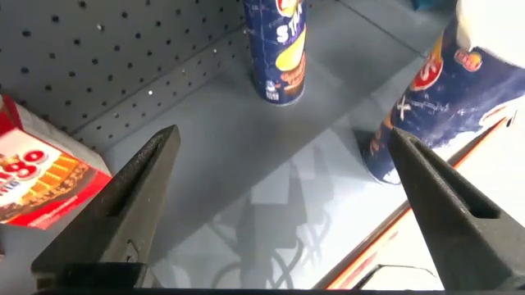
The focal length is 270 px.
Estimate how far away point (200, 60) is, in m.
0.348
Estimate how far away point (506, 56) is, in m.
0.130
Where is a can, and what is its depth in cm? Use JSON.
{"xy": [276, 16], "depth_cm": 23.3}
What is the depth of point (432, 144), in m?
0.213
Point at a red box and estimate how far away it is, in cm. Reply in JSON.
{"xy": [55, 174], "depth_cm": 26.6}
